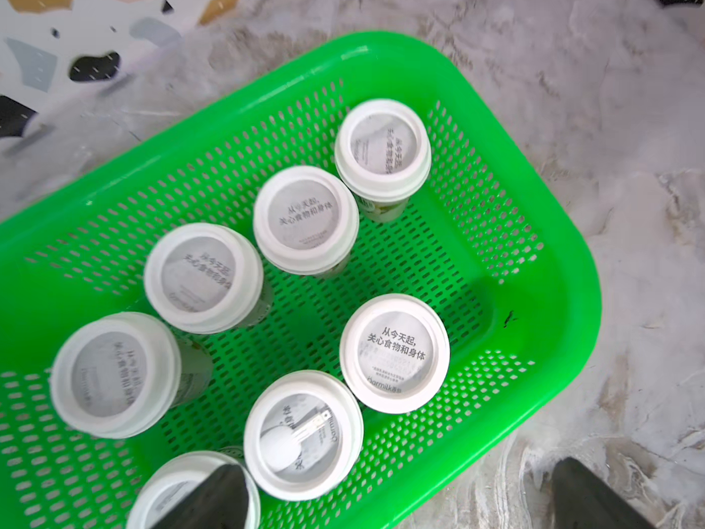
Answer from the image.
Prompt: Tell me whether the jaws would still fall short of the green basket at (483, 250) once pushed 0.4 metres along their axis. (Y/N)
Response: N

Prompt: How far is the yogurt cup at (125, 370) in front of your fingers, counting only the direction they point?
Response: Roughly 3.9 inches ahead of the tips.

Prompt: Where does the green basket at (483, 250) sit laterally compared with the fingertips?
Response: 2.7 inches right.

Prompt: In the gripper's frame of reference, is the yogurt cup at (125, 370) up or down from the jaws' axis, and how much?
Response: Move 1.9 inches down.

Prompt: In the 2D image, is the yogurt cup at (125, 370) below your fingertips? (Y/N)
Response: N.

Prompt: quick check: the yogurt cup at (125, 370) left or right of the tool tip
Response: Left, no doubt.

